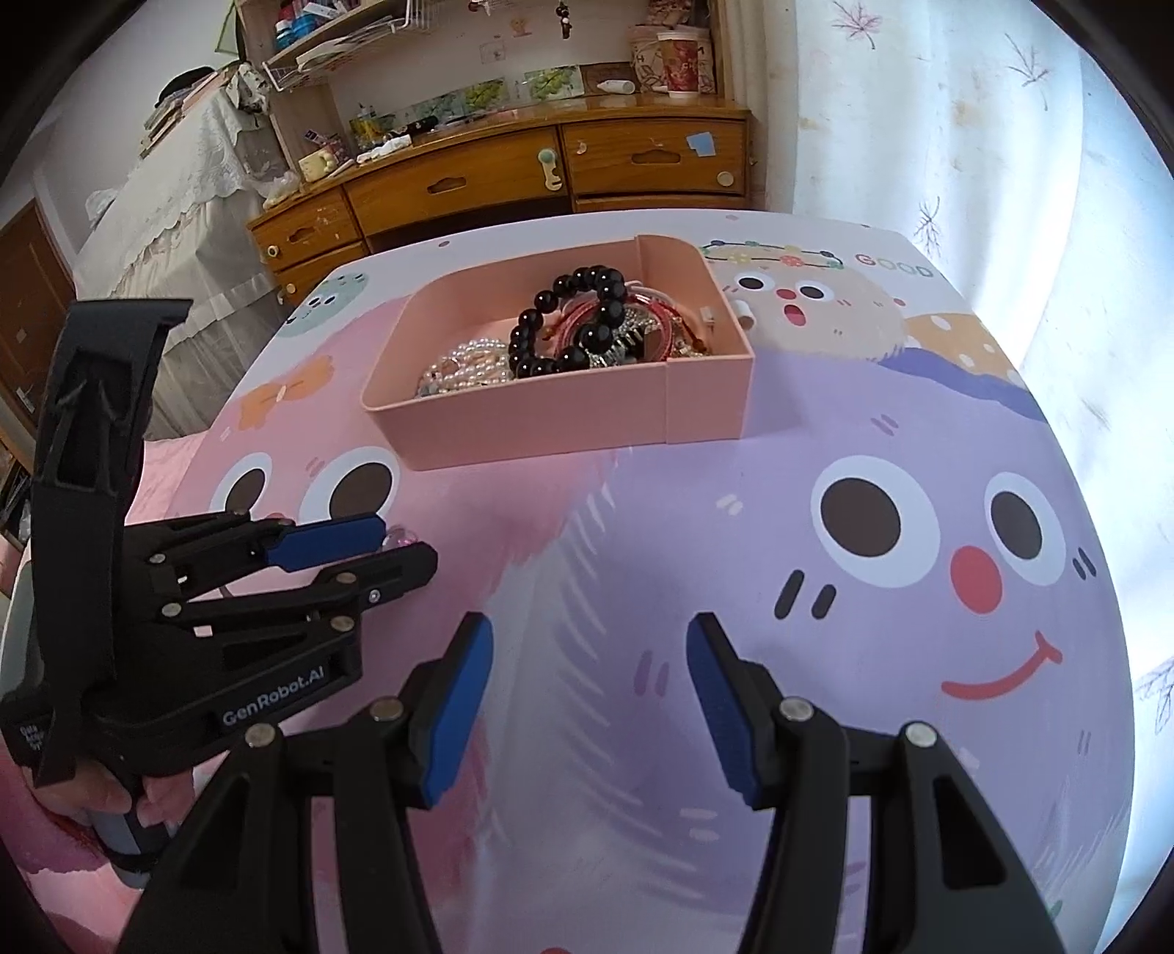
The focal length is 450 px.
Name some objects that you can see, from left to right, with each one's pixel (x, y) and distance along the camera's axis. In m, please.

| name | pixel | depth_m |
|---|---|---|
| black bead bracelet | [596, 336] | 0.194 |
| wooden desk | [607, 153] | 0.635 |
| pink plastic box | [698, 399] | 0.182 |

